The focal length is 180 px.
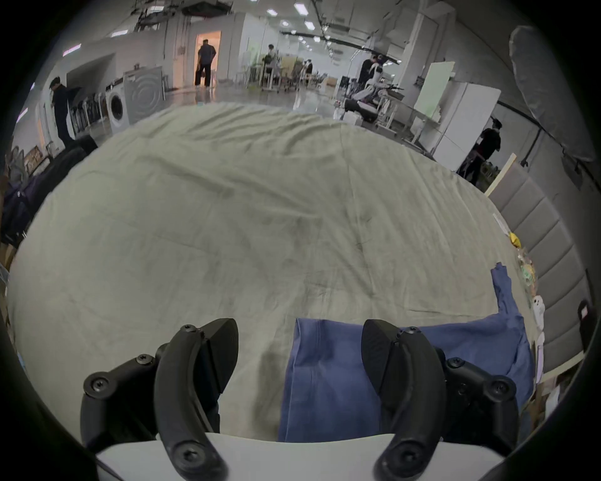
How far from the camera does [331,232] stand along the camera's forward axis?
22.4 centimetres

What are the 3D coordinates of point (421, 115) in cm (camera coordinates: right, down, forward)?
(249.8, -259.9, 251.8)

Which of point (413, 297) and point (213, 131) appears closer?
point (413, 297)

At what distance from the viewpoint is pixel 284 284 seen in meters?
0.171

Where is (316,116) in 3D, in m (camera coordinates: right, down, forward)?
(0.065, -0.496, 0.599)

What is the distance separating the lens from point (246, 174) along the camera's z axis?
0.870ft

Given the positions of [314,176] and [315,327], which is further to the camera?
[314,176]

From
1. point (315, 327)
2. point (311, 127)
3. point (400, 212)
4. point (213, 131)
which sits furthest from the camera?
point (311, 127)

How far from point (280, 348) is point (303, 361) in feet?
0.073

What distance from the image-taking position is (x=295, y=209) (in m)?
0.237

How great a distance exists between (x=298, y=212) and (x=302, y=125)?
0.412 meters

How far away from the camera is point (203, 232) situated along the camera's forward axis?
18.6cm

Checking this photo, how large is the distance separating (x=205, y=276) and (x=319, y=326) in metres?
0.118

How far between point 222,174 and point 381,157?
43.3 centimetres

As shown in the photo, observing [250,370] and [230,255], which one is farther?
[230,255]

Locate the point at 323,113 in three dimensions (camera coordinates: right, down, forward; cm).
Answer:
(41.9, -231.9, 268.9)

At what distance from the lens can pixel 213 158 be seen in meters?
0.282

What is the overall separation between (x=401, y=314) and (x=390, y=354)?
12.8cm

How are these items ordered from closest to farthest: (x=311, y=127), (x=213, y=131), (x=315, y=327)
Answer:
1. (x=315, y=327)
2. (x=213, y=131)
3. (x=311, y=127)

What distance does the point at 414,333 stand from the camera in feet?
0.240

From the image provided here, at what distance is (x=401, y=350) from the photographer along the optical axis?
0.063m

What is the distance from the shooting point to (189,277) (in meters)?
0.152
